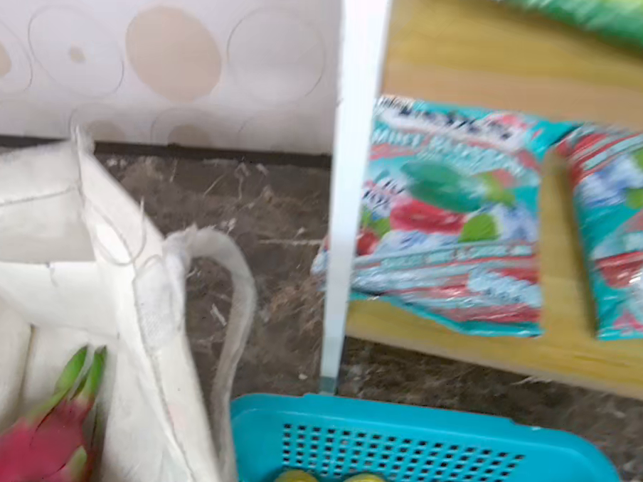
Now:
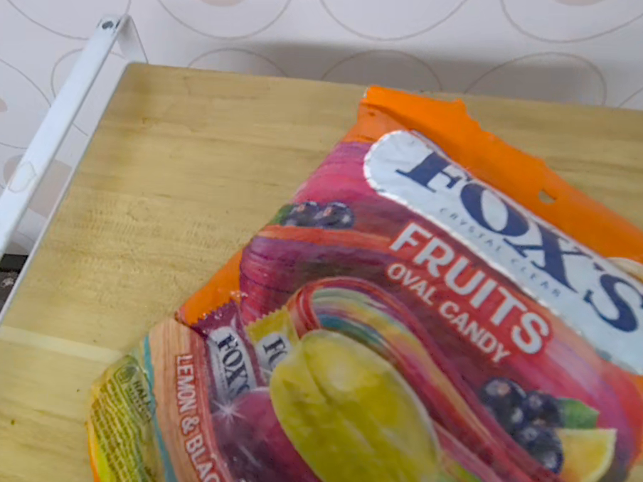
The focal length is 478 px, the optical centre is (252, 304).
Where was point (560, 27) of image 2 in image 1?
out of view
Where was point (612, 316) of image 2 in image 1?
out of view
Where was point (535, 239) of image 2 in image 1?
out of view
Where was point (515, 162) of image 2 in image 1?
out of view
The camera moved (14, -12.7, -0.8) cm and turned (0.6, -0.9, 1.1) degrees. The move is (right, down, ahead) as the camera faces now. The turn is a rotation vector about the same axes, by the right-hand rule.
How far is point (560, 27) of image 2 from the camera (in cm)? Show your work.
Same point in image 1: out of view, so can't triangulate
Depth by eye ≈ 30.6 cm
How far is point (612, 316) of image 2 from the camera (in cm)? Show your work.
Same point in image 1: out of view, so can't triangulate
Depth by eye ≈ 12.4 cm
